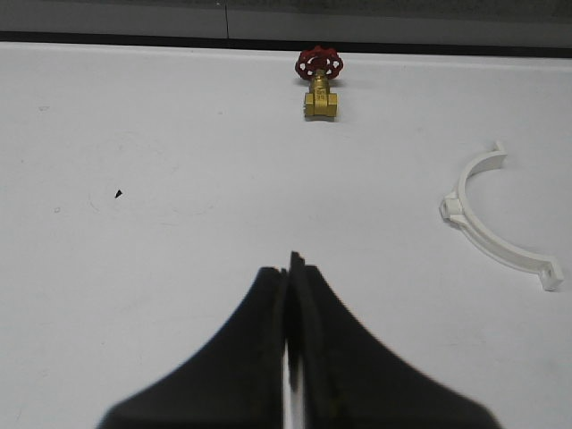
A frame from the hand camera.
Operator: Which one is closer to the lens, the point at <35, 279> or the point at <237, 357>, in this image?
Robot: the point at <237, 357>
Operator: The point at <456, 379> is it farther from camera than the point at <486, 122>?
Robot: no
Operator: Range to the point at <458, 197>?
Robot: 39 centimetres
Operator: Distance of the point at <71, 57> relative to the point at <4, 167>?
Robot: 17 centimetres
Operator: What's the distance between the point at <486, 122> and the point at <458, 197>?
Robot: 14 centimetres
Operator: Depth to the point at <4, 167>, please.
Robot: 41 centimetres
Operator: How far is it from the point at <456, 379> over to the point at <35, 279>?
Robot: 32 centimetres
